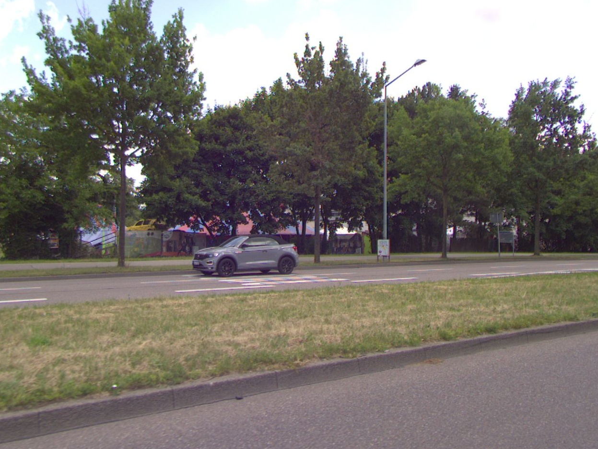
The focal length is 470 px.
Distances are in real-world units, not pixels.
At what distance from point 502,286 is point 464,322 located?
4.34 metres

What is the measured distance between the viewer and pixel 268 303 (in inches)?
309

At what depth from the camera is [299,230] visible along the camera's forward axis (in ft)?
150

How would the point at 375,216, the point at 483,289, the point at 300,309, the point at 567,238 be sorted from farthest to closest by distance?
the point at 567,238 → the point at 375,216 → the point at 483,289 → the point at 300,309

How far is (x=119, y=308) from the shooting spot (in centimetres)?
703

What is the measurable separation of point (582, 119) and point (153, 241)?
35.9 m

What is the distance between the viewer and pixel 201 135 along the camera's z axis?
33432mm

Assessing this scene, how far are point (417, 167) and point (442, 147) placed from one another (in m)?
2.20

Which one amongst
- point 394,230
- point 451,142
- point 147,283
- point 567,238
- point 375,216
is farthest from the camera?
point 567,238

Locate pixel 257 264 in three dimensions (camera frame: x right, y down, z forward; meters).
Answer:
(-1.59, 1.47, 17.78)

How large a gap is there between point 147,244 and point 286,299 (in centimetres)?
2635

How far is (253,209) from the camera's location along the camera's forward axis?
32007mm

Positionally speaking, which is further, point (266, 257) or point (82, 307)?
point (266, 257)

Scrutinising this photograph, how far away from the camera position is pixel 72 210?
2569 cm

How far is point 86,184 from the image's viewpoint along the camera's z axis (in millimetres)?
25712

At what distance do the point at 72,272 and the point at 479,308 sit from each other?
45.0 feet

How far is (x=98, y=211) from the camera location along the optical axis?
2603cm

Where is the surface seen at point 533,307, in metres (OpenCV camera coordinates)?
(3.53, 1.21, 7.60)

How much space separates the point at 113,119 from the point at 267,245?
743cm

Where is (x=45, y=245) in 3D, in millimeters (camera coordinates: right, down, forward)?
(-15229, 1208, 26902)

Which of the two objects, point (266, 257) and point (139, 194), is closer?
point (266, 257)

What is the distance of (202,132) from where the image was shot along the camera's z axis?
111 feet
